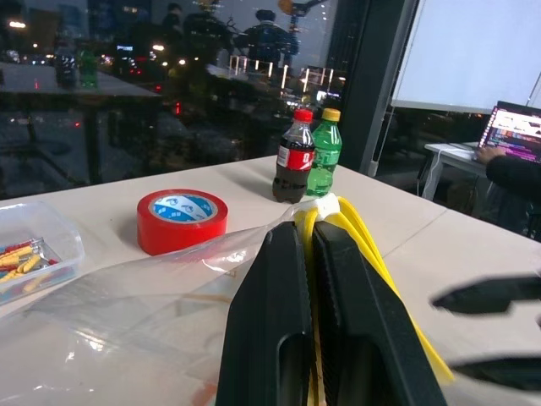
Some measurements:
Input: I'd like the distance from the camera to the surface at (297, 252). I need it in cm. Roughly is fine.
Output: 7
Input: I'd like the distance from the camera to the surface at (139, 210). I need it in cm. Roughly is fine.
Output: 38
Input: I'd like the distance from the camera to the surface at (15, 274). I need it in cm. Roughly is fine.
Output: 30
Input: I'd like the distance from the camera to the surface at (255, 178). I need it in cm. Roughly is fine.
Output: 65
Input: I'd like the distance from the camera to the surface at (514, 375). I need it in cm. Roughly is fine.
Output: 18
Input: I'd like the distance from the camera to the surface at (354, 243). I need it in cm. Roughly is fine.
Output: 8
